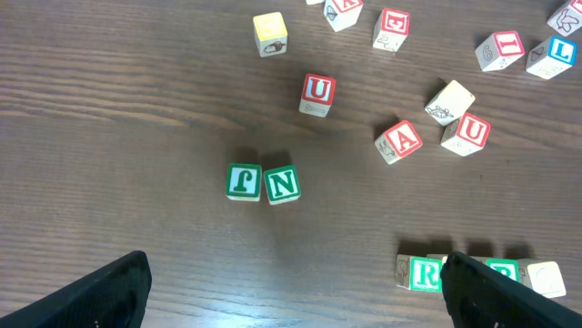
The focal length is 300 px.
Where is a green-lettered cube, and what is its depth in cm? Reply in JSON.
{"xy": [243, 179], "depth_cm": 26.7}
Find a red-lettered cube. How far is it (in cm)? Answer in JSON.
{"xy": [398, 141], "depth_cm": 28.5}
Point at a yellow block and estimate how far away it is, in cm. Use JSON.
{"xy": [269, 24], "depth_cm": 30.3}
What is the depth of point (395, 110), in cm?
32.6
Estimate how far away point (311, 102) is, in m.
0.29
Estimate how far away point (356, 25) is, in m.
0.35
